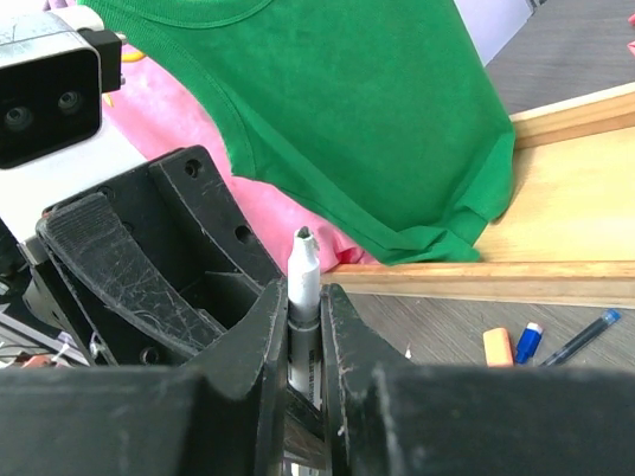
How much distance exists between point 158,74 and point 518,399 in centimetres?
53.3

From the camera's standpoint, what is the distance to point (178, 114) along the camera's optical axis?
0.51 m

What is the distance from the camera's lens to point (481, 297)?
0.51 meters

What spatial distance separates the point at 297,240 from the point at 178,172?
84mm

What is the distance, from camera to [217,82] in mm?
400

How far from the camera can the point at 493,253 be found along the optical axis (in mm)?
528

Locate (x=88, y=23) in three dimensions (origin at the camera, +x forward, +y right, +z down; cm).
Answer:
(16.2, -8.1, -7.6)

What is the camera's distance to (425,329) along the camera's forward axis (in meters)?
0.54

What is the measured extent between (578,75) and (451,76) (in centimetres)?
24.5

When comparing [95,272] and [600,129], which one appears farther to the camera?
[600,129]

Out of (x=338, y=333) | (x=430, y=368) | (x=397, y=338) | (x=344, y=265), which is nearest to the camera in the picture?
(x=430, y=368)

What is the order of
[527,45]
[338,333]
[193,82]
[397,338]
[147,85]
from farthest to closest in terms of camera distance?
1. [527,45]
2. [397,338]
3. [147,85]
4. [193,82]
5. [338,333]

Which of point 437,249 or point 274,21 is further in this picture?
point 437,249

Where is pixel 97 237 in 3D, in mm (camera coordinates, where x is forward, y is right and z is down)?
(150, -72, 0)

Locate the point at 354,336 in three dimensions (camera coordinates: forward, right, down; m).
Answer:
(0.095, 0.008, 0.020)

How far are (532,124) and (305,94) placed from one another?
29.7cm

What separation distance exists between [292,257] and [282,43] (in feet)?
1.13

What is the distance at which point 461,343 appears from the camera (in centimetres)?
49.1

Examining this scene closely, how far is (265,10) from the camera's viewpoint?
396 millimetres

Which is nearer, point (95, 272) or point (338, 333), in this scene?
point (338, 333)

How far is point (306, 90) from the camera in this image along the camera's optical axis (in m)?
0.43

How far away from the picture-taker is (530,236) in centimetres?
50.7
